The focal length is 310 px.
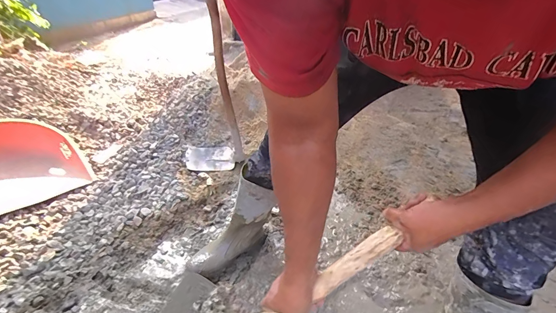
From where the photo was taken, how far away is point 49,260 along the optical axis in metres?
0.983

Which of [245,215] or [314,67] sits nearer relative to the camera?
[314,67]

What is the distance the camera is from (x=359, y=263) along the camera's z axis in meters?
0.487

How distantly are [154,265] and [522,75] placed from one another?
1.044 m

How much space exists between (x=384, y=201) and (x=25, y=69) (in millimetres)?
2551

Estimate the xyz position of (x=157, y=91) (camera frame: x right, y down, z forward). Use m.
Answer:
(-0.913, -0.492, 2.409)

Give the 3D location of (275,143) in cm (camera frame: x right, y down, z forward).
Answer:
(-0.1, -1.6, 40.0)

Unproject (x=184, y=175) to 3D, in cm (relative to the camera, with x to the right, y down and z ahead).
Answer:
(-41.6, 8.6, 139.6)

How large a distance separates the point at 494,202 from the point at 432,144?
51.90 inches

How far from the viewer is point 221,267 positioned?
95.5 cm

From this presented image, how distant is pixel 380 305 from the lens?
821 mm

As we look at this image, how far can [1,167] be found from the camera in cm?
123.2

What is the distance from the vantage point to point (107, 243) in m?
1.061

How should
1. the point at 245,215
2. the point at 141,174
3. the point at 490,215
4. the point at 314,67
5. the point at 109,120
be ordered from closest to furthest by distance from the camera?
the point at 314,67 < the point at 490,215 < the point at 245,215 < the point at 141,174 < the point at 109,120

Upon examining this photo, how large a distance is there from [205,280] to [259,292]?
0.515 feet

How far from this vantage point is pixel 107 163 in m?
1.420

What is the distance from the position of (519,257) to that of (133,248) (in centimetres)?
106.1

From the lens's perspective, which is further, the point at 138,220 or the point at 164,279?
the point at 138,220

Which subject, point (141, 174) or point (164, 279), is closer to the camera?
point (164, 279)

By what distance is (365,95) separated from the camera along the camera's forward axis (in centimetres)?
58.6

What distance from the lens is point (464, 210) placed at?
1.315ft

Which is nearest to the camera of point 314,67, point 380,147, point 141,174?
point 314,67

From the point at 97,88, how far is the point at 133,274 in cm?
195.2
